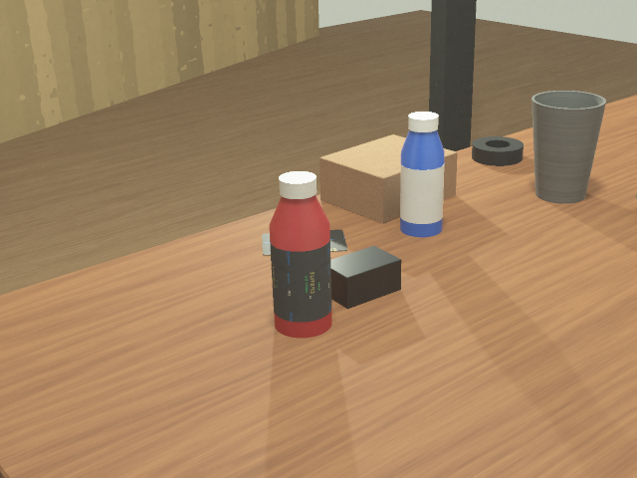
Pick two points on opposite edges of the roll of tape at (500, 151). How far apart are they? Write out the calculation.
Physical size: about 6.3 cm
Opposite edges: (472, 151), (523, 151)
Size in the image = 523 - 472 = 51 px
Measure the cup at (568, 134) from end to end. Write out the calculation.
Physical size: about 13.0 cm
Opposite edges: (568, 91), (568, 203)
Size in the image = 203 - 91 = 112 px
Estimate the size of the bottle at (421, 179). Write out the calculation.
Physical size: about 12.8 cm
Opposite edges: (420, 236), (423, 112)
Size in the image = sqrt((423 - 420)^2 + (236 - 112)^2) = 124 px
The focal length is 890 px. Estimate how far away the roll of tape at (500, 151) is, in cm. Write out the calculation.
Distance = focal length * physical size / size in the image = 890 * 6.3 / 51 = 109.9 cm
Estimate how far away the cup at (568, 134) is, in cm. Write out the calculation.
Distance = focal length * physical size / size in the image = 890 * 13.0 / 112 = 103.3 cm
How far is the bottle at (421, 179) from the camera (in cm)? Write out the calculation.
Distance = focal length * physical size / size in the image = 890 * 12.8 / 124 = 91.9 cm
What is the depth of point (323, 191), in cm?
101.9
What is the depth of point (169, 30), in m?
4.910
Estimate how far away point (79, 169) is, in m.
3.709
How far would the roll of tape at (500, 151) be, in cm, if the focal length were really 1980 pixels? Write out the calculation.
Distance = focal length * physical size / size in the image = 1980 * 6.3 / 51 = 244.6 cm
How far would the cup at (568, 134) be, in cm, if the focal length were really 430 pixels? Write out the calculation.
Distance = focal length * physical size / size in the image = 430 * 13.0 / 112 = 49.9 cm
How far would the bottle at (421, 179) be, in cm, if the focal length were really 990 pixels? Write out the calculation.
Distance = focal length * physical size / size in the image = 990 * 12.8 / 124 = 102.2 cm
